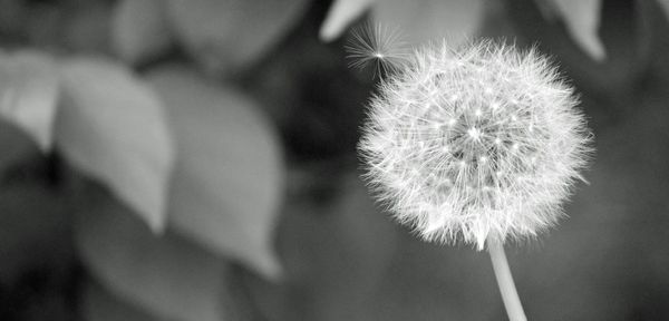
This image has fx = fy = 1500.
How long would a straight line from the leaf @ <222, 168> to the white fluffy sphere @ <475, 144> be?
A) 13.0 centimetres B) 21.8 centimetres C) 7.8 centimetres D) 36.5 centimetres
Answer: B
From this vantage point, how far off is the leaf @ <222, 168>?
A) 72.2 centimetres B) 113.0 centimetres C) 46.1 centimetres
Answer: C
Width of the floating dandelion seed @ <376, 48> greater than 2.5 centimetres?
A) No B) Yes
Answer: A
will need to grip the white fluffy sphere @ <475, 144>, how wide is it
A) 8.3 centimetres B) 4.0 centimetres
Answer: B
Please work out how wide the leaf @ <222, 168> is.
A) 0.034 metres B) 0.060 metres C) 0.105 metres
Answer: A
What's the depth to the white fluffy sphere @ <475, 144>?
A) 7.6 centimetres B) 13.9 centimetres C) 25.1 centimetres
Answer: C
